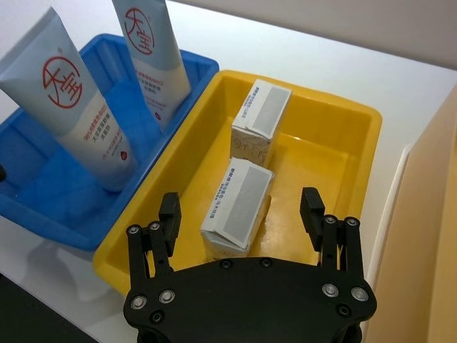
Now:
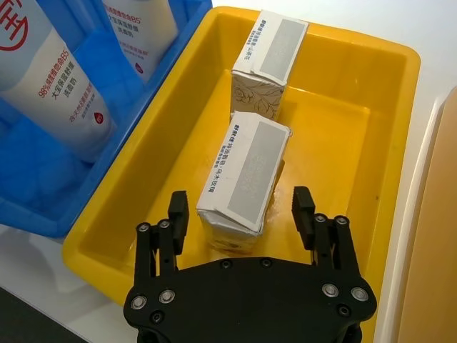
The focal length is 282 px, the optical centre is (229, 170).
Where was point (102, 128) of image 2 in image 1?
[125, 163]
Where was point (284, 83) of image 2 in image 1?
[270, 137]
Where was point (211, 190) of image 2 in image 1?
[212, 216]
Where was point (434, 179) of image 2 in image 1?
[397, 215]
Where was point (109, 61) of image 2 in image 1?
[132, 106]
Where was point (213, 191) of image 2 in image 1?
[213, 217]
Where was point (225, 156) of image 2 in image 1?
[223, 192]
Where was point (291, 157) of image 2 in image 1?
[280, 192]
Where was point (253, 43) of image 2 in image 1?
[249, 105]
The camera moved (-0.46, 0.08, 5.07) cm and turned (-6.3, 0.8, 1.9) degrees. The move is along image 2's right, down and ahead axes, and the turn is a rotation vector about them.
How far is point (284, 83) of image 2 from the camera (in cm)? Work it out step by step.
In image 1: (270, 137)
Lens distortion: small
With the camera's turn undone = (270, 137) rotated by (6.3, -0.8, -1.9) degrees = (265, 104)
Shift in y = 104 - 83 = 21 px
Pixels from centre = 104 - 170 = -66 px
Depth = (focal length * move down - pixels from centre * move ahead) / shift = (282 * 0.08 - (-66) * 5.07) / 21 = (22.56 - (-334.62)) / 21 = 357.18 / 21 = 17.0 cm
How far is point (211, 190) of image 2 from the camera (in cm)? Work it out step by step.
In image 1: (212, 216)
Lens distortion: small
With the camera's turn undone = (212, 216) rotated by (6.3, -0.8, -1.9) degrees = (209, 185)
Shift in y = 185 - 190 = -5 px, too small to triangulate
Depth ~ 13.5 cm
